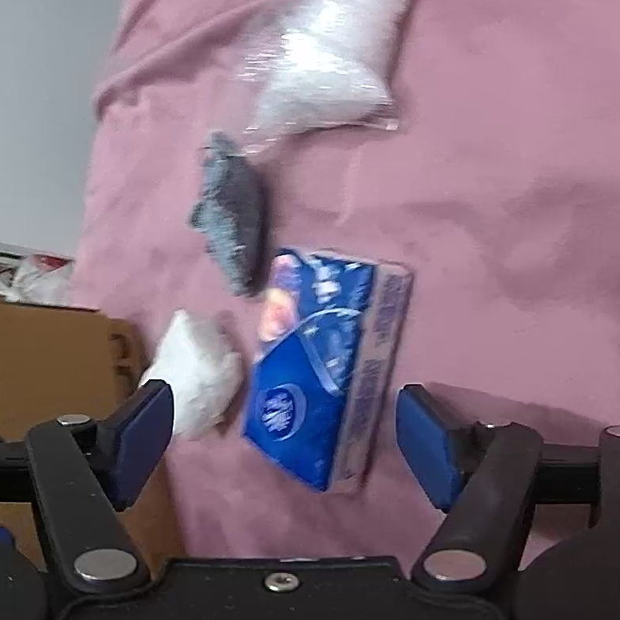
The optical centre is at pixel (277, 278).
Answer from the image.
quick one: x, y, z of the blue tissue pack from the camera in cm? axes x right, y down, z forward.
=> 1.5, 1.7, 16.9
